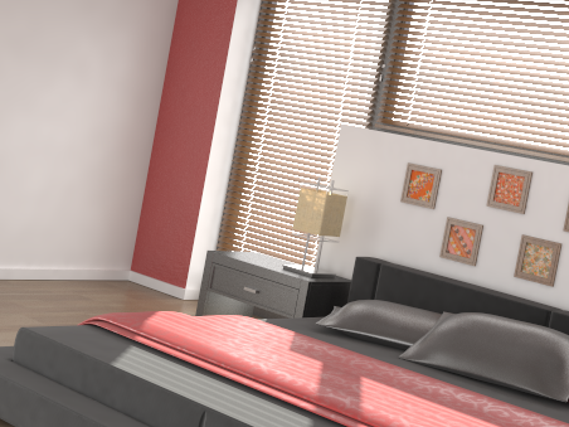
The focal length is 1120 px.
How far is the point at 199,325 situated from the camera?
4.19 m

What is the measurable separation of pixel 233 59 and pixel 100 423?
11.9 feet

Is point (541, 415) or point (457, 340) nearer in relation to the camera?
point (541, 415)

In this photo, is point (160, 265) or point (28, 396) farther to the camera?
point (160, 265)

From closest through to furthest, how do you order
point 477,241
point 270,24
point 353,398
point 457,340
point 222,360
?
point 353,398
point 222,360
point 457,340
point 477,241
point 270,24

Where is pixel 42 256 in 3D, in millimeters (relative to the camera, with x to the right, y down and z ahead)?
(-1406, 247, 6478)

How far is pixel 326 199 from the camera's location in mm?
5570

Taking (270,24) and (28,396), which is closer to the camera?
(28,396)

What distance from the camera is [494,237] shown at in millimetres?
5294

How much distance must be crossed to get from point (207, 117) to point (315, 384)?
10.9ft

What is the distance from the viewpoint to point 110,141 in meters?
6.69

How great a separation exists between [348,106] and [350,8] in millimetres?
554

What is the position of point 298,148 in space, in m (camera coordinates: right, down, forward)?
(0.08, -0.38, 6.45)

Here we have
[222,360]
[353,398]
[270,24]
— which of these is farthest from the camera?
[270,24]

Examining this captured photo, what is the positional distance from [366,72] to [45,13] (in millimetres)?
1813

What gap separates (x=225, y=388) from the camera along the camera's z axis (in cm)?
355

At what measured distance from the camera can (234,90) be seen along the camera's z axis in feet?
22.0

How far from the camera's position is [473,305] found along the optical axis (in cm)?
513

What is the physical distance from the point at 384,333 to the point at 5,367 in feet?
5.43

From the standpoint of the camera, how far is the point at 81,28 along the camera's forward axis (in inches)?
250

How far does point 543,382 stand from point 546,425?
1.78ft

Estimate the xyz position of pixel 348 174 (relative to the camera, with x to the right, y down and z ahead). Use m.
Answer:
(0.33, -0.21, 5.86)

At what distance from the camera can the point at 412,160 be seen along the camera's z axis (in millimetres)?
5605
